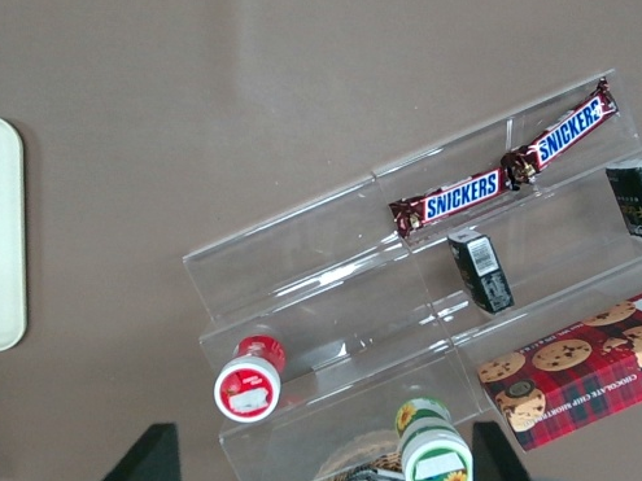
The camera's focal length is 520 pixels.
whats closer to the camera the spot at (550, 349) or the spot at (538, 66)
the spot at (550, 349)
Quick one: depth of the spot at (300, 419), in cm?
48.0 cm
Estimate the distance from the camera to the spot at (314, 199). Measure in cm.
57.8 cm
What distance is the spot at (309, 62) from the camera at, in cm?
56.6 cm
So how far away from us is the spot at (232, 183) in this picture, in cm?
58.1 cm
